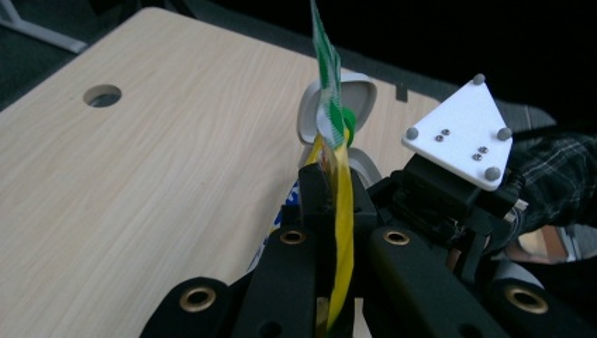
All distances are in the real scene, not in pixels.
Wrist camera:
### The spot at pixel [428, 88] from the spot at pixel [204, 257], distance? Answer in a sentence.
The spot at pixel [428, 88] and the spot at pixel [204, 257] are 1517 millimeters apart.

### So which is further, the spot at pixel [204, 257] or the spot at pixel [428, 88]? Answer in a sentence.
Ranking the spot at pixel [204, 257] and the spot at pixel [428, 88] by depth, the farther comes out as the spot at pixel [428, 88].

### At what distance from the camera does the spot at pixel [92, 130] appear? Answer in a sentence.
The z-distance from the camera to the spot at pixel [92, 130] is 402 millimeters.

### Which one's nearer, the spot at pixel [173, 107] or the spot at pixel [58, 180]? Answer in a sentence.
Looking at the spot at pixel [173, 107] and the spot at pixel [58, 180], the camera sits closer to the spot at pixel [58, 180].

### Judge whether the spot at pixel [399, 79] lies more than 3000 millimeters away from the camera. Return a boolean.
False

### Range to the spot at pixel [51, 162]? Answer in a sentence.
From the lens, the spot at pixel [51, 162] is about 367 millimeters away.

